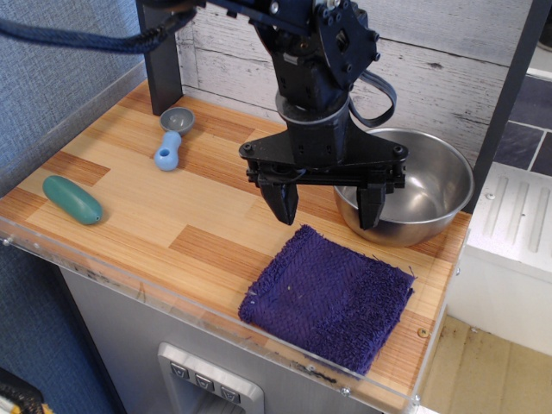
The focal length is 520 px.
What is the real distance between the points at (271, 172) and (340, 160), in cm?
4.9
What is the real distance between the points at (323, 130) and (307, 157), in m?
0.025
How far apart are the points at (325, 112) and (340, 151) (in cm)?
3.5
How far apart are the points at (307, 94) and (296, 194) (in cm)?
12.1
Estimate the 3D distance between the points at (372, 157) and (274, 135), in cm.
6.4
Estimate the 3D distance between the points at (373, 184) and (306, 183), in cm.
4.5
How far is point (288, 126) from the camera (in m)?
0.289
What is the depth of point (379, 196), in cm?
31.7
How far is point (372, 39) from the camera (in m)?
0.261
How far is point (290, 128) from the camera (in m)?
0.289
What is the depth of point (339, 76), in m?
0.252
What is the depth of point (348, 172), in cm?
32.6
